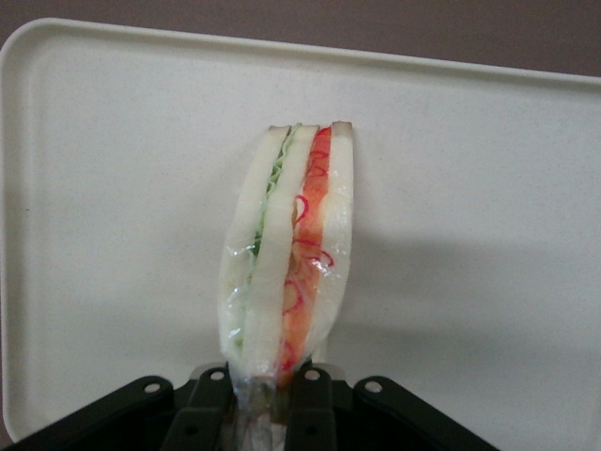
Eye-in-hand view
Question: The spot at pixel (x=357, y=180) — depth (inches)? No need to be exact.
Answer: About 8 in.

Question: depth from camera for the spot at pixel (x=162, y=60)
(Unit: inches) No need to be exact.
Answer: Close to 8 in.

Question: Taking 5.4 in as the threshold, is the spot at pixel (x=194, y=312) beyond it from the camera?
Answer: Yes

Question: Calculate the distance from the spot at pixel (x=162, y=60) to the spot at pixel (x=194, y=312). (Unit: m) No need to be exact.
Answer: Looks like 0.15 m.

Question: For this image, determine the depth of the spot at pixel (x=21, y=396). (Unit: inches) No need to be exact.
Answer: 9 in, roughly.

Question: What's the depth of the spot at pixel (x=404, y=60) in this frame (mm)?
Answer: Somewhere near 190 mm.

